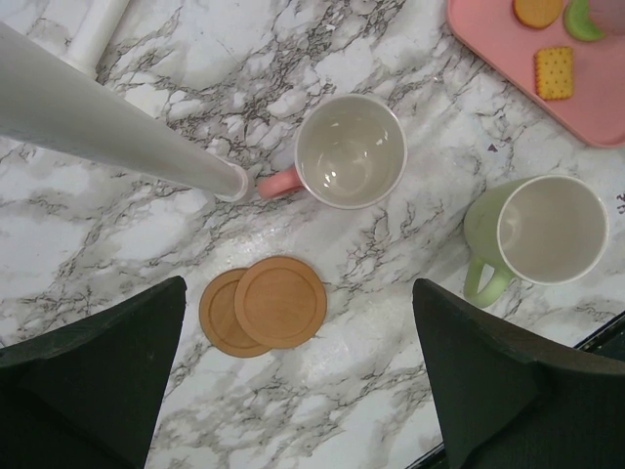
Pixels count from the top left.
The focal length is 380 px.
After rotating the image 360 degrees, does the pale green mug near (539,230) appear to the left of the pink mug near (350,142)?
no
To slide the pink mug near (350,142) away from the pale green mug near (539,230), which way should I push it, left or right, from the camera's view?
left
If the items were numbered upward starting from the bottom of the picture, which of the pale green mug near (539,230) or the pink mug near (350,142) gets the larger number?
the pink mug
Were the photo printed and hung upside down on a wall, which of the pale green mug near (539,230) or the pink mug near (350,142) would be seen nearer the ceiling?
the pale green mug
